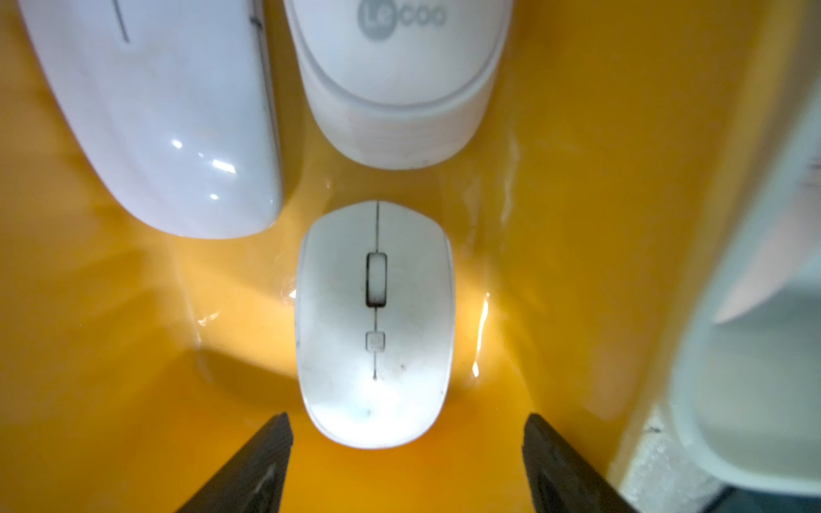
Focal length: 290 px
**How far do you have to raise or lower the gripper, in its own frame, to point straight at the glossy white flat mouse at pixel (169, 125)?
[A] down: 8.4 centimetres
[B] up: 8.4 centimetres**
[B]

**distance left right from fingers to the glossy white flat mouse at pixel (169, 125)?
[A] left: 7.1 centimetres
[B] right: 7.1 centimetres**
[A]

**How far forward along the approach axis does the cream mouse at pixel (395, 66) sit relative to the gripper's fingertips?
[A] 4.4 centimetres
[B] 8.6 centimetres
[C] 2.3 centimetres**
[C]

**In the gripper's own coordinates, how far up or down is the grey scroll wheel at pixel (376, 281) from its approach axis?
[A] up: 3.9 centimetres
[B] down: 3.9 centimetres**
[A]

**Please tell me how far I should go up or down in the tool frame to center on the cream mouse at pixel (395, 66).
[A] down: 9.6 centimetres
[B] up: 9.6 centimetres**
[B]

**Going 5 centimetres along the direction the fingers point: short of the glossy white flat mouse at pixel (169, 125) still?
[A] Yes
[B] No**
[B]

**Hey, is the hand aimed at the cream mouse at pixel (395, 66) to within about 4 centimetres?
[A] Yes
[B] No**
[B]

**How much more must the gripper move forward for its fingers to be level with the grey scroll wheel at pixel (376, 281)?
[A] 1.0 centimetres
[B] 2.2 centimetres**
[B]

